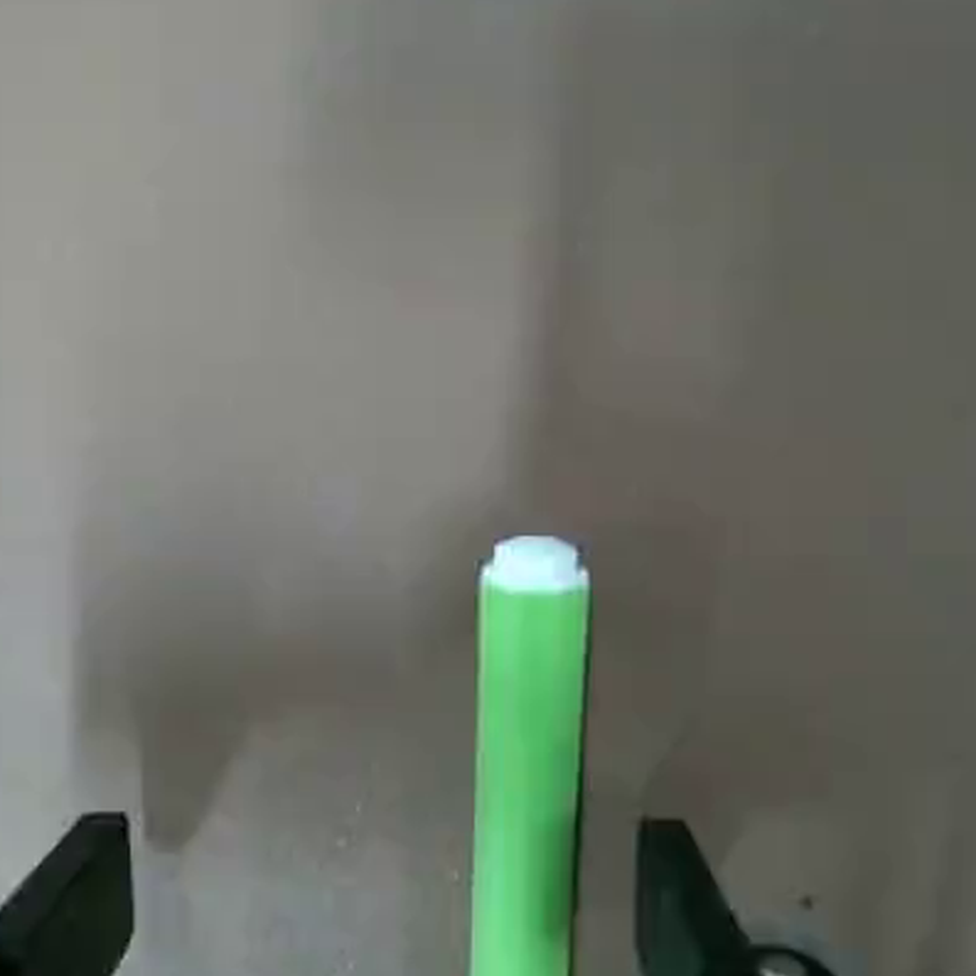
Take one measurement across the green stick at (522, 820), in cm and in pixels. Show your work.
Real size ≈ 1.6 cm
Edge pixels: (476, 820), (579, 822)
Size in the image = √((579 - 476)² + (822 - 820)²) = 103 px
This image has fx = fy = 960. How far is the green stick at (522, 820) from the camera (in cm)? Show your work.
Depth = focal length · real size / size in the image = 960 · 1.6 / 103 = 14.9 cm
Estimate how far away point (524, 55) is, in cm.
13.2
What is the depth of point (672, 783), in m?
0.15
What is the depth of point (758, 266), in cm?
13.3
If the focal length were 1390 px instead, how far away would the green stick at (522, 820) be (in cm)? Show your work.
Depth = focal length · real size / size in the image = 1390 · 1.6 / 103 = 21.6 cm
